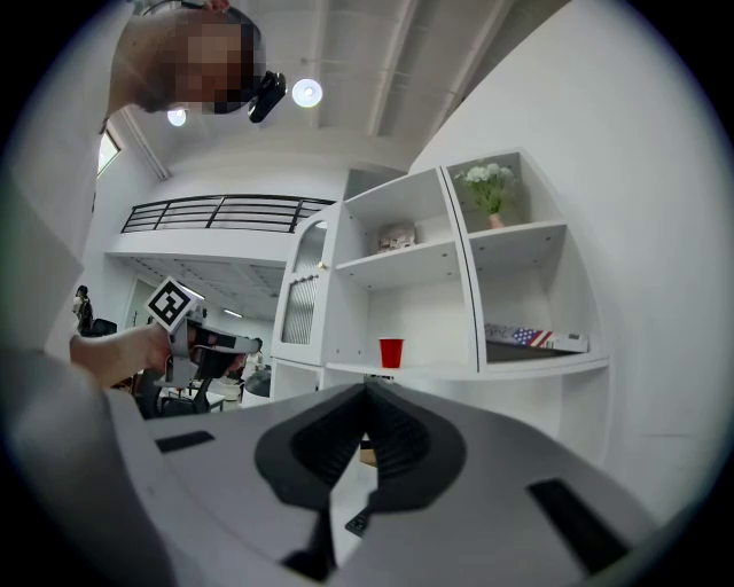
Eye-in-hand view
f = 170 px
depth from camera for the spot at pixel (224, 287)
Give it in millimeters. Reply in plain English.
The distance between the lens and the spot at pixel (224, 287) is 3317mm.

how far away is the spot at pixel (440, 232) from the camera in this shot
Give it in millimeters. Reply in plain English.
The spot at pixel (440, 232) is at a depth of 666mm.

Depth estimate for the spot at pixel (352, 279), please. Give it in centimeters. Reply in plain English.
From the lens, the spot at pixel (352, 279) is about 65.1cm away.

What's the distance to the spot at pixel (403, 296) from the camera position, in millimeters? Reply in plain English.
Along the camera's viewing axis, the spot at pixel (403, 296) is 683mm out.

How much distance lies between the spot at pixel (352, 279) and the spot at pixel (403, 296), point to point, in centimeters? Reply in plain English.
Straight-line distance, the spot at pixel (352, 279) to the spot at pixel (403, 296): 21.2cm.

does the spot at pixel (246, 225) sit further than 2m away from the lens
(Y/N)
Y

